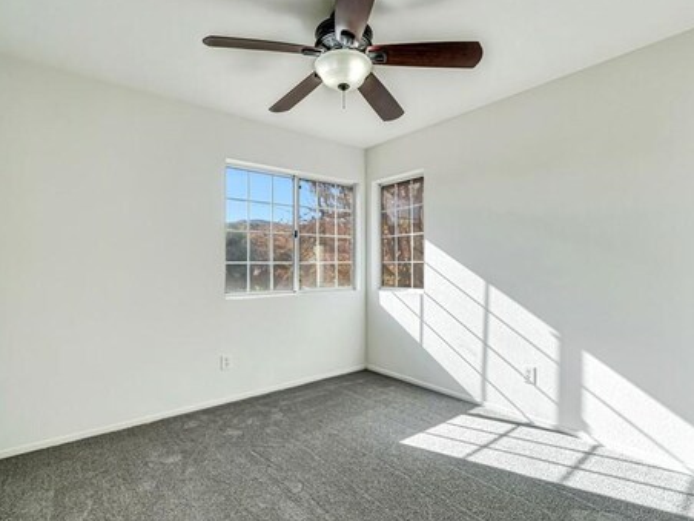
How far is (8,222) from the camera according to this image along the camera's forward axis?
8.44 ft

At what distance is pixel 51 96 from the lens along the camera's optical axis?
2721 millimetres

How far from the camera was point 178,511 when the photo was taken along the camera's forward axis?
1.99m

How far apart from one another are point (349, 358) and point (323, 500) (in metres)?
2.33

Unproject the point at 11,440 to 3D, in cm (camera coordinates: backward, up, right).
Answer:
(-258, -111, -207)

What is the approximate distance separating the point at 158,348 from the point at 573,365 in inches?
120

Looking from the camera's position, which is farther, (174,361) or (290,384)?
(290,384)

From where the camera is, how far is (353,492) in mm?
2112

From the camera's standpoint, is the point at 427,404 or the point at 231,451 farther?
the point at 427,404

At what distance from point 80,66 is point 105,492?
2609 mm

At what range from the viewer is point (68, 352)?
2775 mm

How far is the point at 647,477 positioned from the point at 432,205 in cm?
251

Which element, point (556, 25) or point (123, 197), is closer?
point (556, 25)

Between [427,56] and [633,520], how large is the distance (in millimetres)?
2419

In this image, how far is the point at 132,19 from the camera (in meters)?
2.19

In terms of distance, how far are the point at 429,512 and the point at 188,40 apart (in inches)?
114

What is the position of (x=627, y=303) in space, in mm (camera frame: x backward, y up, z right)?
(-2455, -270, 1770)

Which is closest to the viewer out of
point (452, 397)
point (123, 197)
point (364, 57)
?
point (364, 57)

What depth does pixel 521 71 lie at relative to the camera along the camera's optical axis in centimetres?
270

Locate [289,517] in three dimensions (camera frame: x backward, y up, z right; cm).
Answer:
(-192, -121, -27)

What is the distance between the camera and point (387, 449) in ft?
8.48

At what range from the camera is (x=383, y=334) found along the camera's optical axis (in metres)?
4.30

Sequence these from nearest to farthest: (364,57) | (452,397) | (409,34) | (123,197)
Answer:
(364,57) < (409,34) < (123,197) < (452,397)
